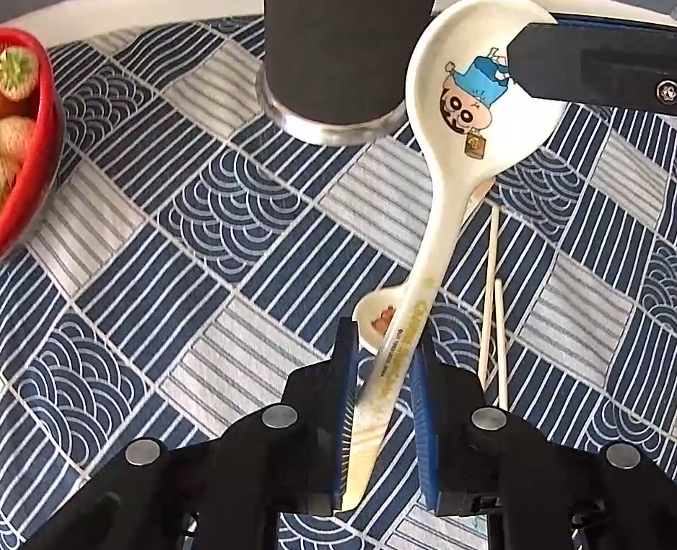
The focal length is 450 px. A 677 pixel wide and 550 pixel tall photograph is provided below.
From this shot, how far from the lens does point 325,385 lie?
9.6 cm

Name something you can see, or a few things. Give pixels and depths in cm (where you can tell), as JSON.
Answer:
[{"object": "white ceramic spoon", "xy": [457, 112], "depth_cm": 9.8}, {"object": "smaller spoon", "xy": [377, 320]}, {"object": "blue patterned tablecloth", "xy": [128, 294], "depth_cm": 24.8}]

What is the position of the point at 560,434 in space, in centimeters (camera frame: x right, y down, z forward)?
(13.2, 10.2, 23.7)

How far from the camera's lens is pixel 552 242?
0.279 metres

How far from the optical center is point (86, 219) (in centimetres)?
25.7

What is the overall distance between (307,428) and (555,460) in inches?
1.84

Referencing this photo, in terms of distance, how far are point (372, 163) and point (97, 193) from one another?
0.188 metres

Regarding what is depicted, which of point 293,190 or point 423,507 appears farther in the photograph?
point 293,190

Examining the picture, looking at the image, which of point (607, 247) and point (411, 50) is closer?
point (411, 50)

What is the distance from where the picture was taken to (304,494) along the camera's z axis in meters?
0.072

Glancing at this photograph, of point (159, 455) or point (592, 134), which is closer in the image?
point (159, 455)

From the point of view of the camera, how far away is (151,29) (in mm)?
315

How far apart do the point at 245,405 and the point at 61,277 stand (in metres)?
0.141

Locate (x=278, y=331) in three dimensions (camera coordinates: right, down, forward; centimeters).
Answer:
(-3.4, 3.2, 24.9)

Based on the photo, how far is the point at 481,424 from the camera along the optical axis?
3.08 inches

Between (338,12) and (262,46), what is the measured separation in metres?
0.148

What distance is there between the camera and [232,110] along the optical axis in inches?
11.50

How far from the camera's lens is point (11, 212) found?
0.613 feet
